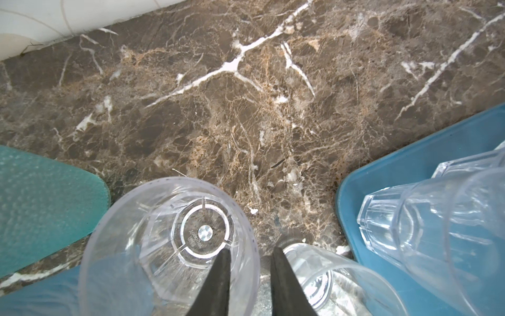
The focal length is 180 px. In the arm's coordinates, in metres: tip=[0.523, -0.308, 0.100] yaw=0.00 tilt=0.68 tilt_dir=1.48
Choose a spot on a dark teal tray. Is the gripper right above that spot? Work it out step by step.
Dark teal tray: at (411, 165)
Spot straight below the gripper: (244, 230)
Gap right in the picture ≈ 0.179 m
Gap up in the picture ≈ 0.060 m
Picture right, in the arm's axes = (cos(yaw), sin(yaw)) = (cos(0.00), sin(0.00)) = (1.000, 0.000)
Picture up, in the arm's axes = (-sin(yaw), cos(yaw)) = (0.000, 1.000)
Move = gap right × picture right + gap up × picture up = 0.179 × (1.000, 0.000) + 0.060 × (0.000, 1.000) = (0.179, 0.060) m
New position = tip + move = (0.523, -0.308) + (0.179, 0.060) = (0.702, -0.248) m
Distance to move = √(0.179² + 0.060²) = 0.189 m
Lined up (within 0.02 m)? 0.189 ≥ 0.02, so no
